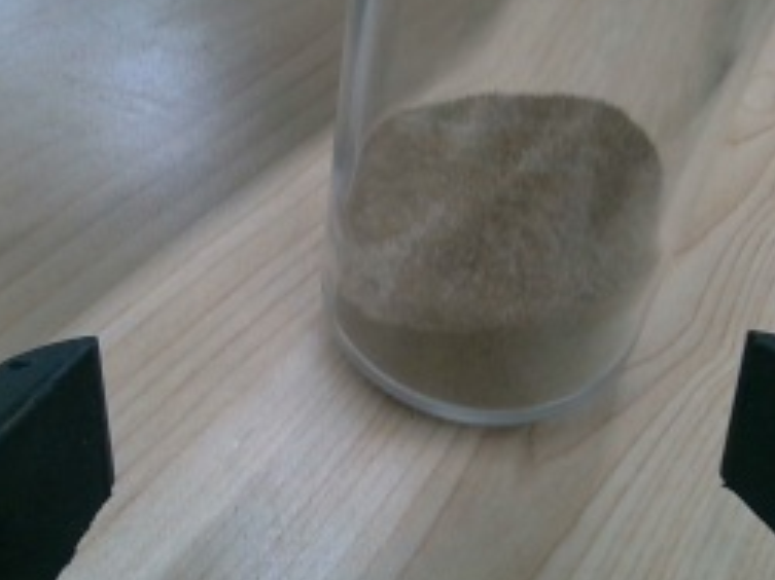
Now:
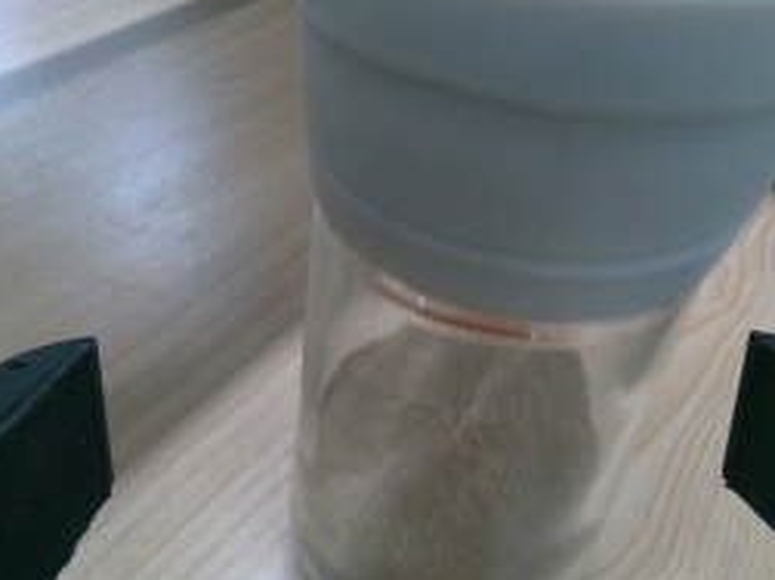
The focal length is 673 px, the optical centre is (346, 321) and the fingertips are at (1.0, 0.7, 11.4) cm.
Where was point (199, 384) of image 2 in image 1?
[219, 184]
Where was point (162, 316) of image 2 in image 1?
[176, 122]
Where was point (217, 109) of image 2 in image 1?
out of view
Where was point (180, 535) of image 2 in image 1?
[204, 321]
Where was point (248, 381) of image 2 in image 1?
[270, 181]
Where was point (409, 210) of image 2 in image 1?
out of view
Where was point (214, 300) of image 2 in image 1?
[233, 108]
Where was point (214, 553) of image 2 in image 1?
[241, 337]
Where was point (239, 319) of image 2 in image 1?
[260, 125]
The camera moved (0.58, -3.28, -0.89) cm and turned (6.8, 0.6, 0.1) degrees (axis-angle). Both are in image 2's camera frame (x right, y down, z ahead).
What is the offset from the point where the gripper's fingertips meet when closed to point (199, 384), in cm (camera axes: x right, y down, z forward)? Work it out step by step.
Same point in image 1: (219, 184)
Lens distortion: small
Corrected for the turn = (219, 184) rotated by (-6.8, -0.6, -0.1) degrees = (214, 266)
Disparity in y = 266 - 384 = -118 px
Pixels from centre = 266 - 321 = -55 px
Depth = (focal length × move down - pixels from centre × move ahead) / disparity = (673 × (-3.28) - (-55) × (-0.89)) / (-118) = (-2207.44 - 48.95) / (-118) = -2256.39 / (-118) = 19.1 cm
Right of the camera = (x - centre x) × depth / focal length = (199 - 346) × 19.1 / 673 = -4.2 cm
Down from the camera = (y - centre y) × depth / focal length = (384 - 321) × 19.1 / 673 = 1.8 cm
From the fingertips = (right, down, depth) - fingertips = (-4.2, 1.8, 19.1) - (1.0, 0.7, 11.4) = (-5.2, 1.1, 7.7) cm
Between the fingers? no
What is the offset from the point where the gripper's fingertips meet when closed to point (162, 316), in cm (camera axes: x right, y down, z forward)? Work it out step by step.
Same point in image 1: (176, 122)
Lens distortion: small
Corrected for the turn = (176, 122) rotated by (-6.8, -0.6, -0.1) degrees = (173, 206)
Disparity in y = 206 - 316 = -110 px
Pixels from centre = 206 - 321 = -115 px
Depth = (focal length × move down - pixels from centre × move ahead) / disparity = (673 × (-3.28) - (-115) × (-0.89)) / (-110) = (-2207.44 - 102.35) / (-110) = -2309.79 / (-110) = 21.0 cm
Right of the camera = (x - centre x) × depth / focal length = (162 - 346) × 21.0 / 673 = -5.7 cm
Down from the camera = (y - centre y) × depth / focal length = (316 - 321) × 21.0 / 673 = -0.2 cm
From the fingertips = (right, down, depth) - fingertips = (-5.7, -0.2, 21.0) - (1.0, 0.7, 11.4) = (-6.7, -0.9, 9.6) cm
Between the fingers? no
